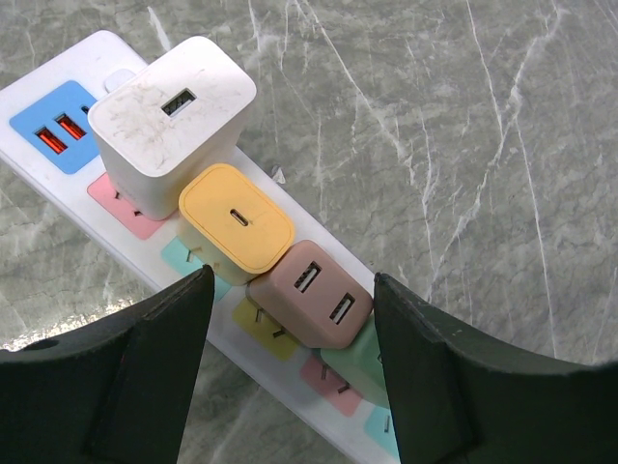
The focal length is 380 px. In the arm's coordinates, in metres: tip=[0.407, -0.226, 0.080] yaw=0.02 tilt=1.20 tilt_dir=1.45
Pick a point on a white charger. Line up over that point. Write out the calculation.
White charger: at (169, 121)
Where the gripper would land: (292, 279)
Offset right in the picture ≈ -0.051 m
Offset up in the picture ≈ 0.046 m
Picture right, in the arm's axes = (cos(yaw), sin(yaw)) = (cos(0.02), sin(0.02)) = (1.000, 0.020)
Picture up, in the arm's axes = (-sin(yaw), cos(yaw)) = (-0.020, 1.000)
Move = offset right * picture right + offset up * picture up = -0.051 * (1.000, 0.020) + 0.046 * (-0.020, 1.000) = (-0.052, 0.045) m
New position = tip + move = (0.407, -0.226) + (-0.052, 0.045) = (0.355, -0.181) m
Distance to move = sqrt((-0.052)^2 + 0.045^2) = 0.069 m
Already lined up (within 0.02 m)? 0.069 >= 0.02, so no
